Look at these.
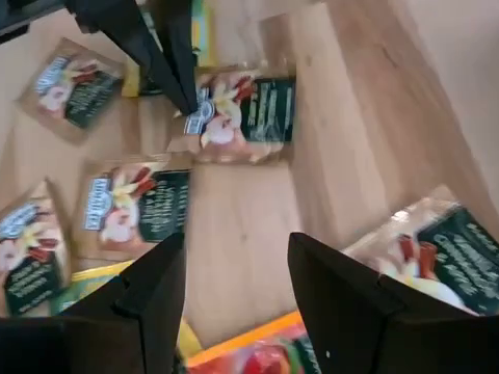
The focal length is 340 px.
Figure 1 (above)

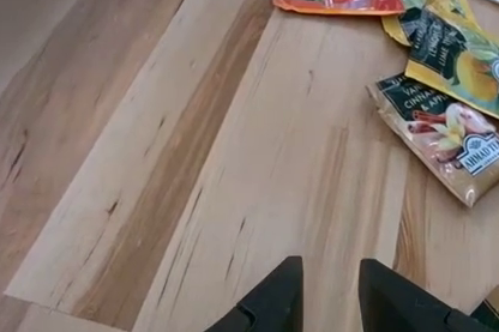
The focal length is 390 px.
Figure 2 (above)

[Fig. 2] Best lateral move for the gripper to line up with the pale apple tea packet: right.
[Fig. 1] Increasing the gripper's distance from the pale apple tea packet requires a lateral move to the right.
